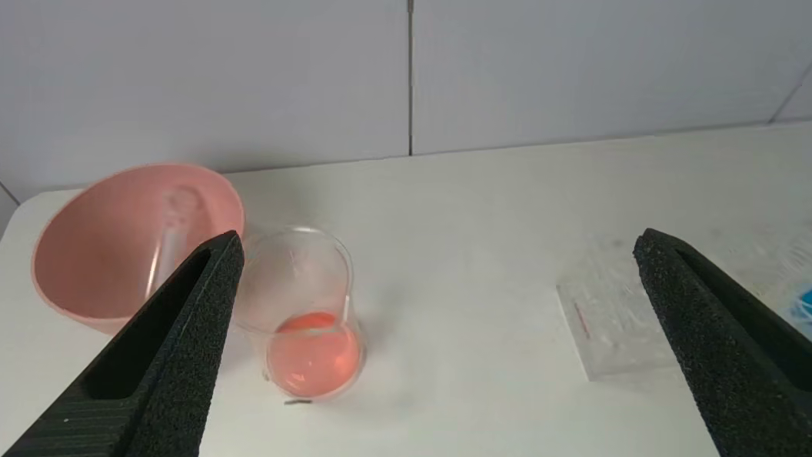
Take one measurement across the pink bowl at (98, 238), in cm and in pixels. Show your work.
Actual size ≈ 14.9 cm
Opposite edges: (45, 302), (217, 173)
Apparent size = √((217 - 45)² + (302 - 173)²) = 215 px
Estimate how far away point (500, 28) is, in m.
0.413
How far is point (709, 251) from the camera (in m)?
0.426
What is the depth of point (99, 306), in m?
0.382
